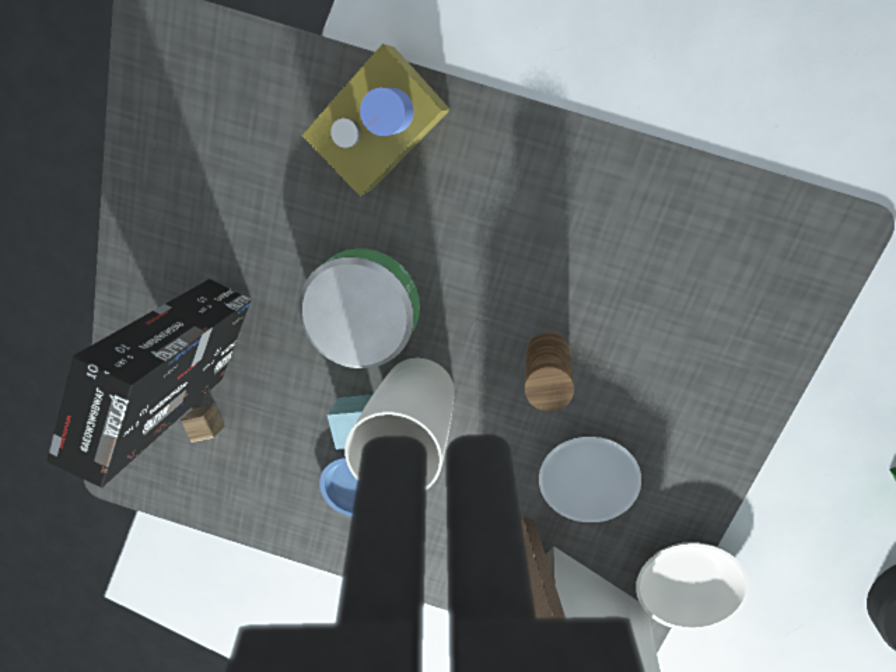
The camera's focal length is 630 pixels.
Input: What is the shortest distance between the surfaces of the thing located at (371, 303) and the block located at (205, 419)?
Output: Around 5 inches
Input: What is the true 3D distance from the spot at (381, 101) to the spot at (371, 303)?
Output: Around 5 inches
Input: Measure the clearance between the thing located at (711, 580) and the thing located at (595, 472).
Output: Around 2 inches
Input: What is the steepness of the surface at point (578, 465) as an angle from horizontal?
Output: Around 0 degrees
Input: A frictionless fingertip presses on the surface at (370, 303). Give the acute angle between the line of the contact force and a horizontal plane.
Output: Around 90 degrees
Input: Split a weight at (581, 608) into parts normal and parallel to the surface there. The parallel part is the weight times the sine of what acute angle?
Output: Around 90 degrees
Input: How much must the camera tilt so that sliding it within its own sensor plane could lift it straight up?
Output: Around 68 degrees
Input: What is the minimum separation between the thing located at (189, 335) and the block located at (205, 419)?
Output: Around 1 inch
